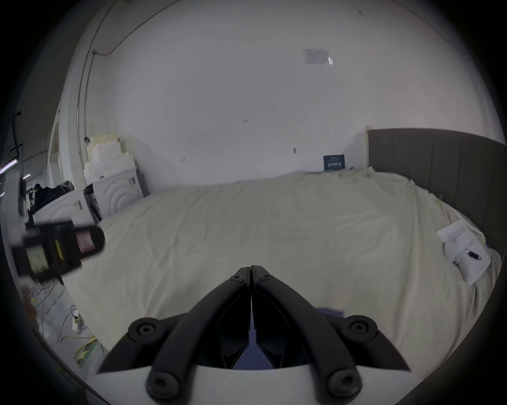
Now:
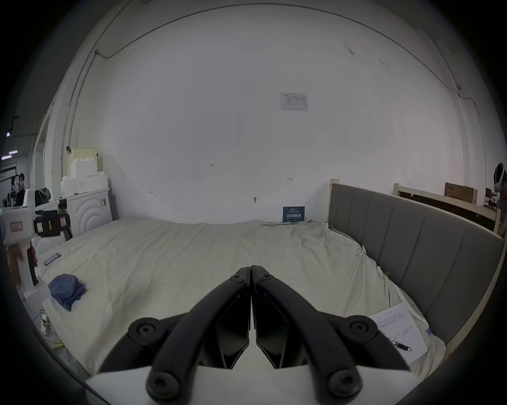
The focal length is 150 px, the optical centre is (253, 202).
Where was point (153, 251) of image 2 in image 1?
[199, 207]
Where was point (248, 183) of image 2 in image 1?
[286, 135]
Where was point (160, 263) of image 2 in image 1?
[211, 213]
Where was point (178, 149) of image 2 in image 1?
[207, 112]
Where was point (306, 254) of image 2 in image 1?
[363, 188]
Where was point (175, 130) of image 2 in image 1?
[200, 94]
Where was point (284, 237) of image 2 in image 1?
[334, 179]
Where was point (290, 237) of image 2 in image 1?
[339, 179]
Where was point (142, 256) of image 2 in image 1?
[188, 212]
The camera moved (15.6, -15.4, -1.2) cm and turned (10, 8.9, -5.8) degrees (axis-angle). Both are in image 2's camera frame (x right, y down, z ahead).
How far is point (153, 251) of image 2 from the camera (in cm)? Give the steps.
Match in image 1: (199, 207)
Lens distortion: too large to triangulate
Depth by eye ≈ 65.5 cm
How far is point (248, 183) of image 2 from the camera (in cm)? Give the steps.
Match in image 1: (286, 135)
Lens distortion: too large to triangulate
Depth by eye ≈ 115.1 cm
